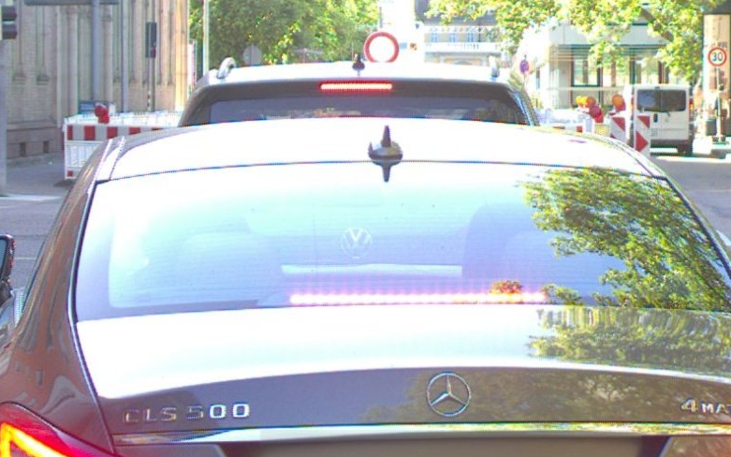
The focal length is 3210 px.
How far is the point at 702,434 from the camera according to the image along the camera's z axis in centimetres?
579

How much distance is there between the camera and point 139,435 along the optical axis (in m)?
5.76

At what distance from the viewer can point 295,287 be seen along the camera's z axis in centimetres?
660

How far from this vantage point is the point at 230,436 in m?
5.70

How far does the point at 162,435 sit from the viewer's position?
18.9 feet

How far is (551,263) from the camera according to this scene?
21.0 feet

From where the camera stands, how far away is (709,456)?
230 inches
